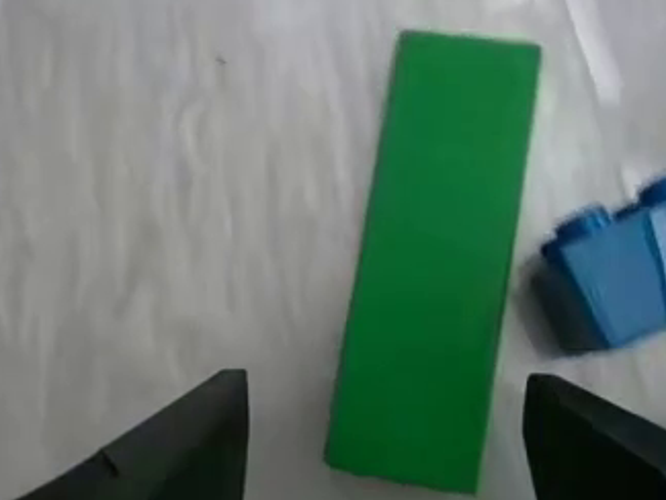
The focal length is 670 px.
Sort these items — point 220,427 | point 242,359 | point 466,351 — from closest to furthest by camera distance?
point 220,427, point 466,351, point 242,359

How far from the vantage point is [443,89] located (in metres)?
0.138

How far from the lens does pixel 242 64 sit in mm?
162

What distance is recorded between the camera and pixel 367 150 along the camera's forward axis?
153 mm

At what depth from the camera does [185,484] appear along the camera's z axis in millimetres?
71

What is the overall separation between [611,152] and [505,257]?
3.9 cm

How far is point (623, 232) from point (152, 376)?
10.2cm

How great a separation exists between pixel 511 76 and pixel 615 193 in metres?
0.035

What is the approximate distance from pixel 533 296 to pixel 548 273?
0.049ft

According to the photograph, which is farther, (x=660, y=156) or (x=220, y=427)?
(x=660, y=156)

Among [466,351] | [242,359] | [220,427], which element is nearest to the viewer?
[220,427]

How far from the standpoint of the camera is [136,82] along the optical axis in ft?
0.540

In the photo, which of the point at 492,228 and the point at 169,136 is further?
the point at 169,136

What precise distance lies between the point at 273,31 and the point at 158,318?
0.241 ft

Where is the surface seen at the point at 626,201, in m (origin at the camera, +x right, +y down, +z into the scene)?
(0.063, -0.010, 0.143)

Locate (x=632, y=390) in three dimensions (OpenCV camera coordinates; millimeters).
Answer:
(61, 29, 135)

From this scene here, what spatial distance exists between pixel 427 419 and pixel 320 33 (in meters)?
0.093

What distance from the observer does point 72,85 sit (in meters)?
0.167

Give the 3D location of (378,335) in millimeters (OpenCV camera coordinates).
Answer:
(9, 17, 129)

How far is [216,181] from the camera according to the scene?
0.157 metres

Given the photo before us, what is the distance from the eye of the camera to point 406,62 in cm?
14.0

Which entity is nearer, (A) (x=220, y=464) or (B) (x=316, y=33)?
(A) (x=220, y=464)

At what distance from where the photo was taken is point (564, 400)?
3.84 inches
